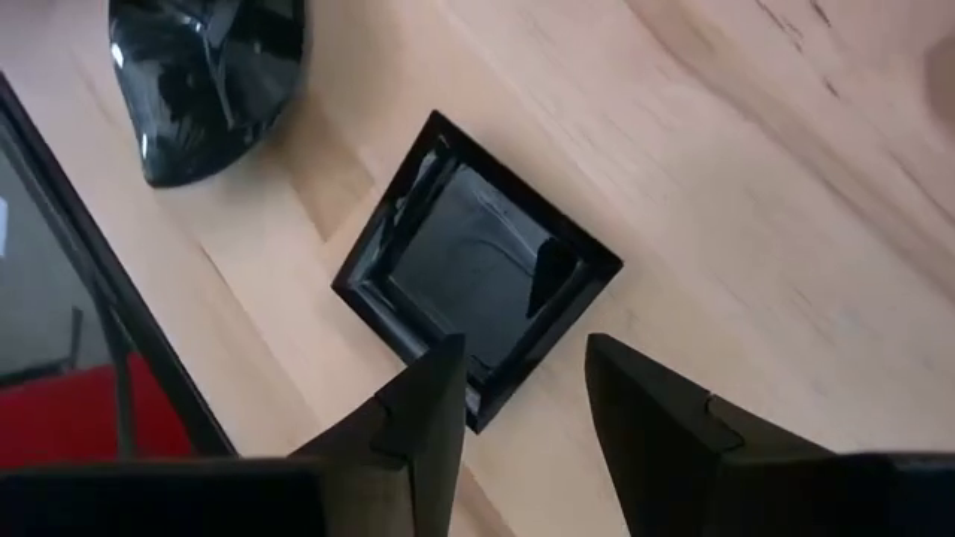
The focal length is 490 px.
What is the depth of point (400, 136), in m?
0.153
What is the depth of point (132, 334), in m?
0.221
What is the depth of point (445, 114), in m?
0.145
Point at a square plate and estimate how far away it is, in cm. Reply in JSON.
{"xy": [475, 284], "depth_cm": 14.1}
